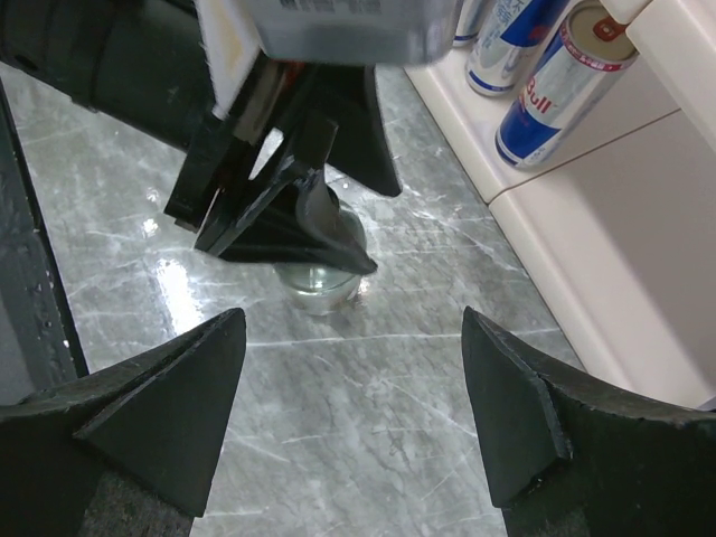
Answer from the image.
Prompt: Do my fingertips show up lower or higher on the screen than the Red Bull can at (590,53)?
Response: lower

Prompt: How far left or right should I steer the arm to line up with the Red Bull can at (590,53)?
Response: 14.4 cm to the right

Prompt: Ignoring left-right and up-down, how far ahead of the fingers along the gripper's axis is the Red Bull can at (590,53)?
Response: 19.7 cm

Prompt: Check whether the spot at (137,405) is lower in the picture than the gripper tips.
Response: yes

